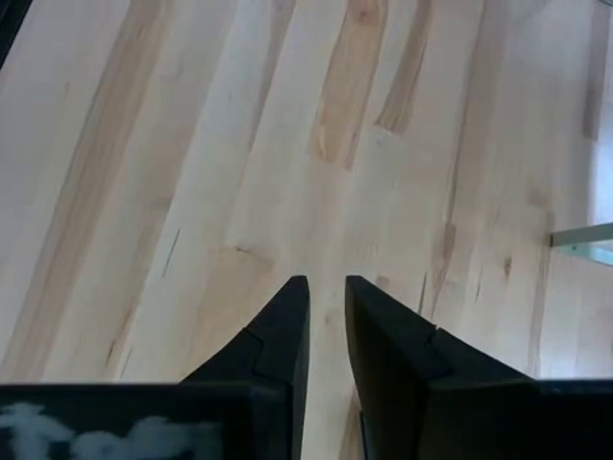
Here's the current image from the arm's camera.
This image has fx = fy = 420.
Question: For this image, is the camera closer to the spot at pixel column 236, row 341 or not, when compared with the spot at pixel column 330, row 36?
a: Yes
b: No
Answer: a: Yes

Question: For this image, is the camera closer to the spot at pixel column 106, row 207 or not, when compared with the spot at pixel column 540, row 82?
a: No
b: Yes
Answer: b: Yes

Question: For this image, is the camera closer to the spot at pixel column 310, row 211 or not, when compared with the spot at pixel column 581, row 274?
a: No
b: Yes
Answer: b: Yes

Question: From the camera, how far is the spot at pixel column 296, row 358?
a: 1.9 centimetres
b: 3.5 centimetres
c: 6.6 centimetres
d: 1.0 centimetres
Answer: c: 6.6 centimetres

